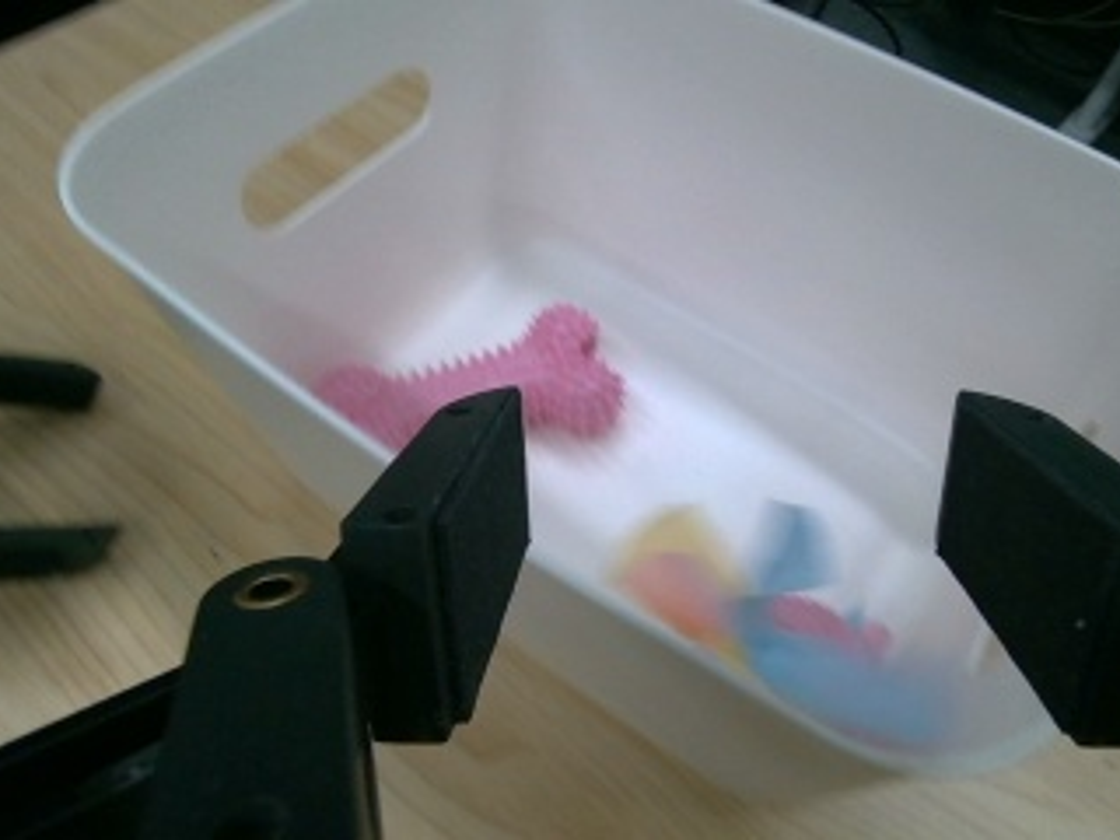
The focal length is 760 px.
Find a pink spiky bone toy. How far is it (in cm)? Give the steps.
Location: (547, 365)
Endpoints: (316, 385), (609, 369)
Span in pixels = √((609 - 316)² + (385 - 369)²) = 293 px
Real span ≈ 11.3 cm
Distance = focal length · real span / span in pixels = 760 · 11.3 / 293 = 29.3 cm
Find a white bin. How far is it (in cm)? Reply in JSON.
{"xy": [841, 250], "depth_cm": 28.1}
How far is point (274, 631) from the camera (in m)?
0.06
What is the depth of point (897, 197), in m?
0.25
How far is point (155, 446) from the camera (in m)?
0.30
